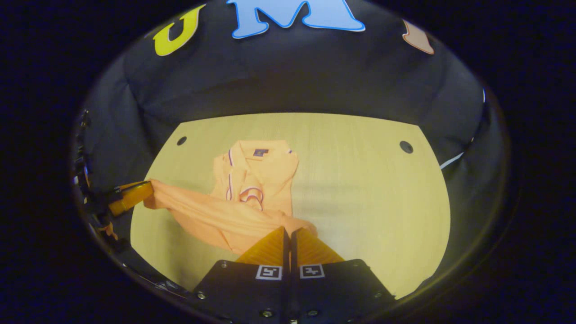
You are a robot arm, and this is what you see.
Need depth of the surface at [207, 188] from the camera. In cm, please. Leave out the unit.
34.2
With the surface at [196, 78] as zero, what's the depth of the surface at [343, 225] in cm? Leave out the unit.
-10.2
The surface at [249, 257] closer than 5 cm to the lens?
no
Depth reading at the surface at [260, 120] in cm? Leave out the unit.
50.8
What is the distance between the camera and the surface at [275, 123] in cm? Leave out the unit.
48.6
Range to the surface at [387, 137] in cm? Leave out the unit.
38.8
